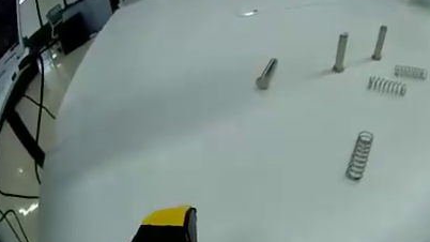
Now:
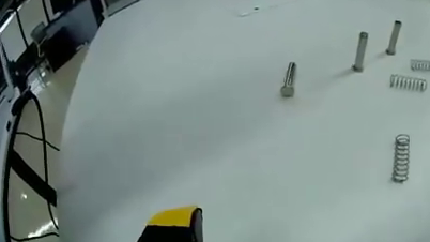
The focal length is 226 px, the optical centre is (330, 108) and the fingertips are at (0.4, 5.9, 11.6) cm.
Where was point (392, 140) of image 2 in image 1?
[354, 137]
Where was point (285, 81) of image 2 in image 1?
[261, 74]
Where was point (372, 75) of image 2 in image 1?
[351, 76]
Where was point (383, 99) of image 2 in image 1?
[358, 99]
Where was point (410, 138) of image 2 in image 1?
[374, 137]
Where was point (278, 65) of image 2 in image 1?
[261, 61]
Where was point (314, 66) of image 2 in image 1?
[296, 64]
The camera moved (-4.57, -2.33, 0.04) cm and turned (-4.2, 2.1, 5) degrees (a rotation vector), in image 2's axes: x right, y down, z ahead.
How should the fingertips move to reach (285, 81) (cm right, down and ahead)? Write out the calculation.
Same point in image 1: (261, 74)
Lens distortion: small
Without the rotation = (261, 74) rotated by (4.2, -2.1, -5) degrees = (247, 63)
Disparity in x = 247 − 285 = -38 px
Pixels from centre = 247 − 330 = -83 px
Depth = (focal length × move right − pixels from centre × move ahead) ÷ disparity = (226 × (-4.57) − (-83) × 0.04) ÷ (-38) = (-1032.82 − (-3.32)) ÷ (-38) = -1029.5 ÷ (-38) = 27.1 cm
Right of the camera ≈ -5.6 cm
Down from the camera ≈ -3.3 cm
Offset = (right, down, depth) − fingertips = (-5.6, -3.3, 27.1) − (0.4, 5.9, 11.6) = (-6.0, -9.2, 15.5) cm
Between the fingers? no
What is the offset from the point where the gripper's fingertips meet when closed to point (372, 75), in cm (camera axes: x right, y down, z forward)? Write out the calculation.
Same point in image 1: (351, 76)
Lens distortion: small
Without the rotation = (351, 76) rotated by (4.2, -2.1, -5) degrees = (339, 58)
Disparity in x = 339 − 372 = -33 px
Pixels from centre = 339 − 330 = 9 px
Depth = (focal length × move right − pixels from centre × move ahead) ÷ disparity = (226 × (-4.57) − 9 × 0.04) ÷ (-33) = (-1032.82 − 0.36) ÷ (-33) = -1033.18 ÷ (-33) = 31.3 cm
Right of the camera ≈ 5.9 cm
Down from the camera ≈ -4.7 cm
Offset = (right, down, depth) − fingertips = (5.9, -4.7, 31.3) − (0.4, 5.9, 11.6) = (5.5, -10.6, 19.7) cm
Between the fingers? no
